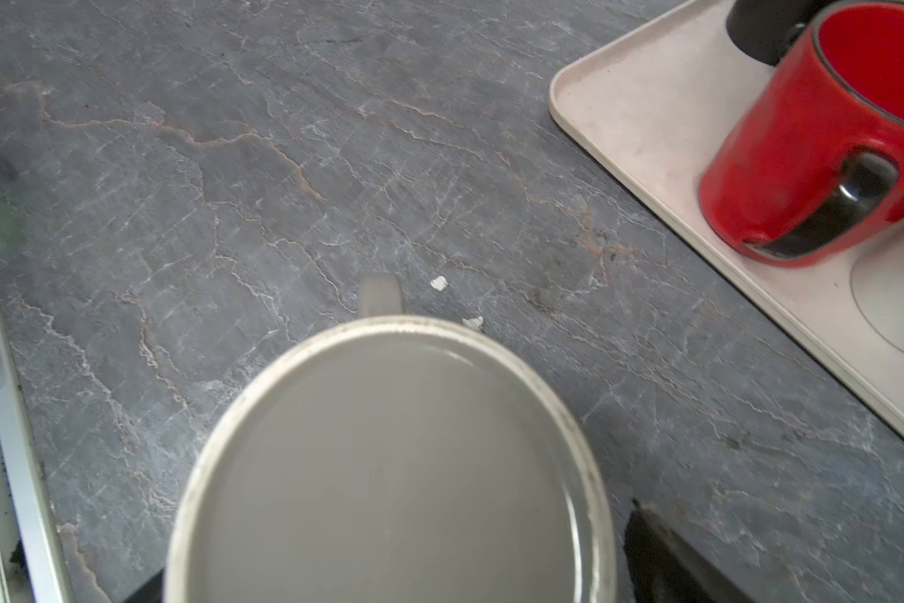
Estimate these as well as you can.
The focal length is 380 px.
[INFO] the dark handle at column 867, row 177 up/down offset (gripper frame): Up: 6.9 cm.
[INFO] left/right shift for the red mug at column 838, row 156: Right: 16.9 cm.
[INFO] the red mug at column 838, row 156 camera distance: 15.8 cm.
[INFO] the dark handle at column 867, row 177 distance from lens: 14.2 cm.
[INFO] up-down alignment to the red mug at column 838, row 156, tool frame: Up: 7.4 cm.
